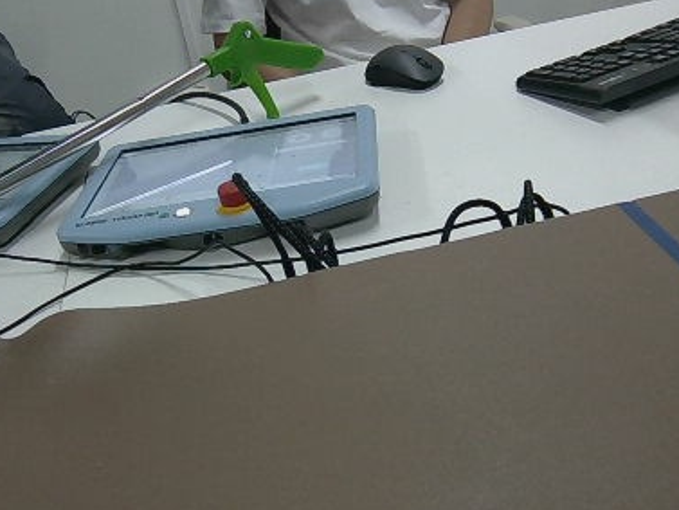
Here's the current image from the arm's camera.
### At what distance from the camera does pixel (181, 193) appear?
The depth is 0.79m.

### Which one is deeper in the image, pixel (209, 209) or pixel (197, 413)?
It's pixel (209, 209).

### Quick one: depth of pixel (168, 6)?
2.25m or so.

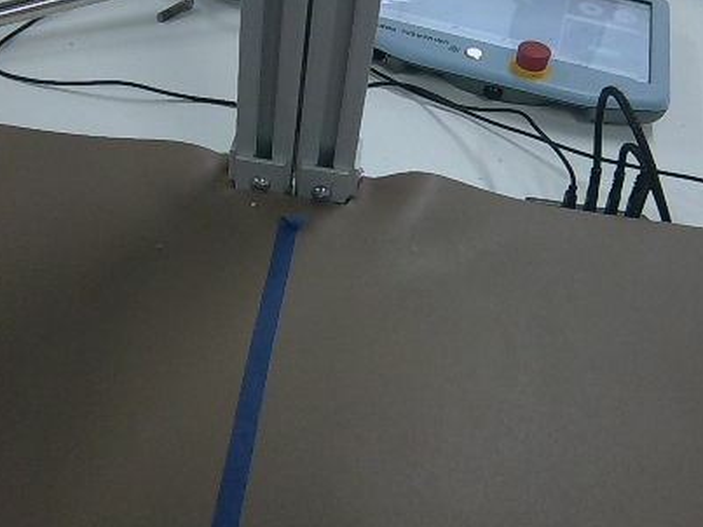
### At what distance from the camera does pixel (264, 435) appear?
The depth is 0.34m.

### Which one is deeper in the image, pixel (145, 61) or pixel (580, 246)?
It's pixel (145, 61).

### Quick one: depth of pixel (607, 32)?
0.76m or so.

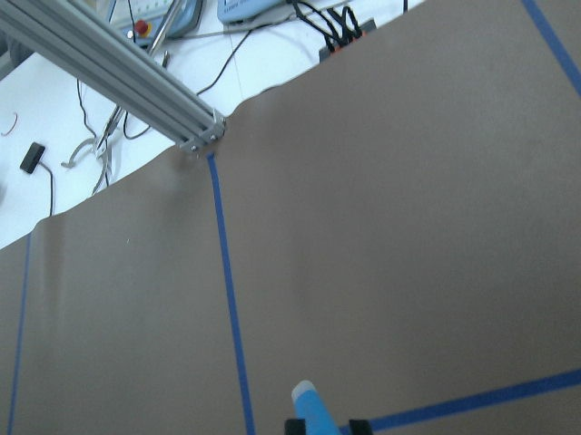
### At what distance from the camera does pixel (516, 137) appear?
The depth is 0.39m.

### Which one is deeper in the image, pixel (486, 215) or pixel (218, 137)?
It's pixel (218, 137).

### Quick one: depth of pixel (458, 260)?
0.38m or so.

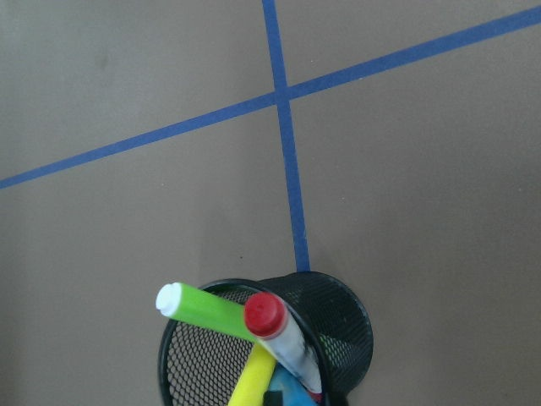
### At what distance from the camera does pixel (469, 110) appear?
The depth is 0.23m.

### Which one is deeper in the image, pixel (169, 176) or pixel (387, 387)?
It's pixel (169, 176).

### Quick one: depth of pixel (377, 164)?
0.25m or so.

